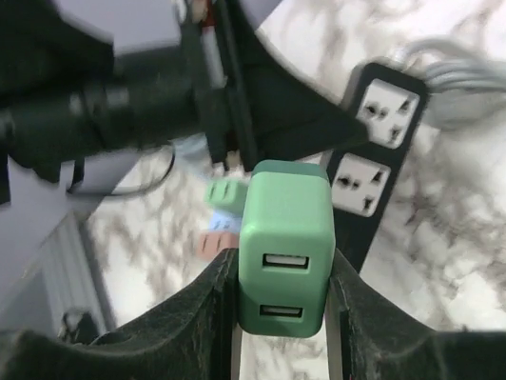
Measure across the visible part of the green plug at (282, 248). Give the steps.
Physical size ≈ 2.6 cm
Edge pixels: (239, 245), (334, 252)
Size in the image = sqrt((334 - 239)^2 + (252 - 245)^2) = 95 px
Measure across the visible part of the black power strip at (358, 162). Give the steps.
Physical size ≈ 5.0 cm
Edge pixels: (330, 151), (397, 178)
Size in the image = sqrt((397 - 330)^2 + (178 - 151)^2) = 72 px
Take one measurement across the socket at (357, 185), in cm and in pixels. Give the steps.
Physical size ≈ 3.8 cm
Edge pixels: (349, 212), (367, 159)
Size in the image = sqrt((367 - 349)^2 + (212 - 159)^2) = 56 px
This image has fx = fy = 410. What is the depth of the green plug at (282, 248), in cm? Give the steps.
Depth = focal length * physical size / size in the image = 410 * 2.6 / 95 = 11.2 cm
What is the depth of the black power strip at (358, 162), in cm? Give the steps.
Depth = focal length * physical size / size in the image = 410 * 5.0 / 72 = 28.5 cm
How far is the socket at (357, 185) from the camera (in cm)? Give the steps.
Depth = focal length * physical size / size in the image = 410 * 3.8 / 56 = 27.8 cm
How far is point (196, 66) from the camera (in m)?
0.212
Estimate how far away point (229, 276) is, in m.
0.119
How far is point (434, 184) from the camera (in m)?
0.366
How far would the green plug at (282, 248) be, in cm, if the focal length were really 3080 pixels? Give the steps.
Depth = focal length * physical size / size in the image = 3080 * 2.6 / 95 = 84.3 cm
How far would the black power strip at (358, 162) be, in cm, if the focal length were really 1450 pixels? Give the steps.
Depth = focal length * physical size / size in the image = 1450 * 5.0 / 72 = 100.7 cm
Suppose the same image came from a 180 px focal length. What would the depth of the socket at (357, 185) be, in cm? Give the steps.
Depth = focal length * physical size / size in the image = 180 * 3.8 / 56 = 12.2 cm
